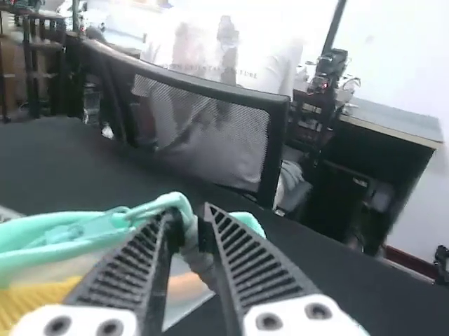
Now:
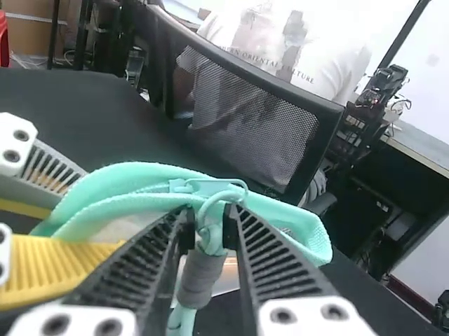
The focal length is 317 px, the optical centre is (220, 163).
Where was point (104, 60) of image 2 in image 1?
[60, 104]
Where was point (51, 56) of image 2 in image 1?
[5, 112]
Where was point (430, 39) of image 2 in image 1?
[363, 17]
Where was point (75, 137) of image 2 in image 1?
[33, 184]
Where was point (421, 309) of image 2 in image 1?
[422, 270]
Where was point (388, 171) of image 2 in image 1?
[356, 147]
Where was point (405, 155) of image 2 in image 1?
[368, 129]
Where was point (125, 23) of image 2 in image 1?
[73, 63]
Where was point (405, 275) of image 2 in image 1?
[398, 242]
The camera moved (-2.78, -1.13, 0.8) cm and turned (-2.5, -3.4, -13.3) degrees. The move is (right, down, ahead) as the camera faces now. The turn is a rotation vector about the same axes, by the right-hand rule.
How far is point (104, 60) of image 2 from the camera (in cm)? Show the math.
In image 1: (60, 104)
Lens distortion: small
With the camera's turn undone = (60, 104) rotated by (2.5, 3.4, 13.3) degrees = (100, 59)
Shift in x = 100 − 104 = -4 px, too small to triangulate
Estimated depth ≈ 207.6 cm
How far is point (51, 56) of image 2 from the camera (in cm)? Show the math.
In image 1: (5, 112)
Lens distortion: small
With the camera's turn undone = (5, 112) rotated by (2.5, 3.4, 13.3) degrees = (47, 55)
Shift in x = 47 − 51 = -4 px, too small to triangulate
Estimated depth ≈ 207.7 cm
